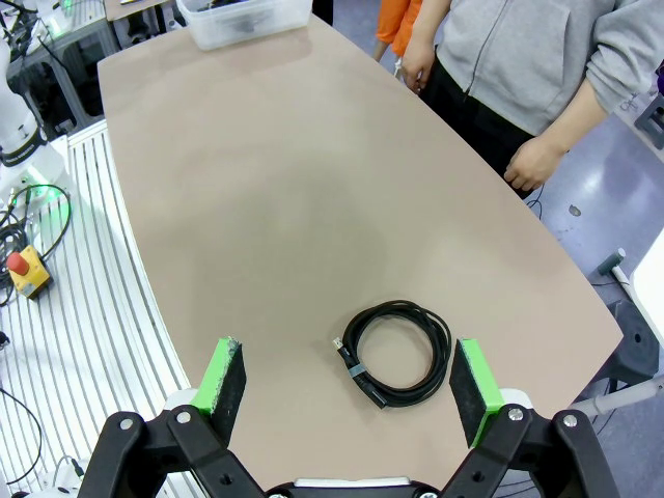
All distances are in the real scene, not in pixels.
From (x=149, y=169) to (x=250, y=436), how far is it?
0.46 metres

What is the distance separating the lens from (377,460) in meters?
0.40

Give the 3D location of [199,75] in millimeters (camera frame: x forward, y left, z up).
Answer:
(718, 293, 412)

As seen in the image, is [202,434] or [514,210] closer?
[202,434]

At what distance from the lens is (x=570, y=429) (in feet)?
0.27

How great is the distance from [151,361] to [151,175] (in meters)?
0.32

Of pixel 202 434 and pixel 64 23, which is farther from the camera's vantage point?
pixel 64 23

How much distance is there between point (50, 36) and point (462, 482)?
207.1 centimetres

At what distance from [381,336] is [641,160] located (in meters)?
2.97

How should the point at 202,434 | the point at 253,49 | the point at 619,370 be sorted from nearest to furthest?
the point at 202,434
the point at 253,49
the point at 619,370

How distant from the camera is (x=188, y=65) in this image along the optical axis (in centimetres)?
73.7

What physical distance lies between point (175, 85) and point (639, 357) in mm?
1600

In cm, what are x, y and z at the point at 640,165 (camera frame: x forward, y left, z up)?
(205.4, -232.0, 72.9)

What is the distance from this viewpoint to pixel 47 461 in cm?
45.7

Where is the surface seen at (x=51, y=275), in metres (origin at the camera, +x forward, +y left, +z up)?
(0.633, 0.595, -0.028)

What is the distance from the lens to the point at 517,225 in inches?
22.58

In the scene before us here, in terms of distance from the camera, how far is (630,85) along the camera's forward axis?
1.436 ft

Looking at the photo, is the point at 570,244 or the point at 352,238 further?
the point at 570,244

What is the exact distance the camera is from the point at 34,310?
0.59 meters

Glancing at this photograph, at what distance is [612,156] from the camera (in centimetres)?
203.9

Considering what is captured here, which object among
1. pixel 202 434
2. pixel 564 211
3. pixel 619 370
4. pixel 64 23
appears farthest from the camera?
pixel 564 211

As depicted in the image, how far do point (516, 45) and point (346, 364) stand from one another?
64.2 cm

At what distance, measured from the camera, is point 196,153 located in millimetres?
603
